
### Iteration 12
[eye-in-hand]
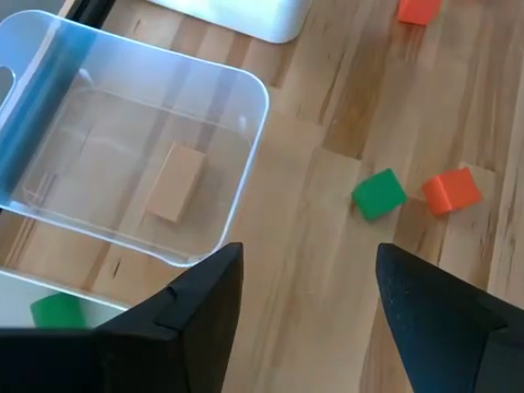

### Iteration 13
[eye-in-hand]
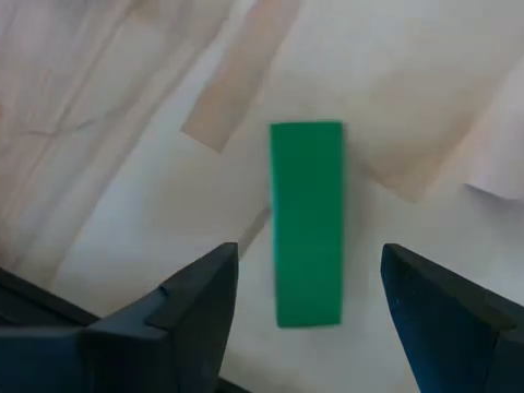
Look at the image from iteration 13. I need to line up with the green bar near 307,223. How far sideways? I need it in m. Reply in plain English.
The horizontal offset in the image from the tool tip to the green bar near 307,223 is 0.002 metres left.
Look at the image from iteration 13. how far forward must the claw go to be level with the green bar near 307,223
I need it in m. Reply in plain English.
Only counting the approach direction, the green bar near 307,223 is forward of the fingertip plane by 0.014 metres.
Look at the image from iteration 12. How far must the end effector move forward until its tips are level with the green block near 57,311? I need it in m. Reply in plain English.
In the gripper's forward direction, the gap from the tips to the green block near 57,311 measures 0.107 metres.
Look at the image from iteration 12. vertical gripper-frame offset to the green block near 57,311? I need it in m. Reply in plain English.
Measured in the wrist cam image, the green block near 57,311's vertical distance from the end effector's aim line is 0.102 metres down.
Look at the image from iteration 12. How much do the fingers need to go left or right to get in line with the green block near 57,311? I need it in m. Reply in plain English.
Relative to the jaws, the side-to-side position of the green block near 57,311 is 0.170 metres left.
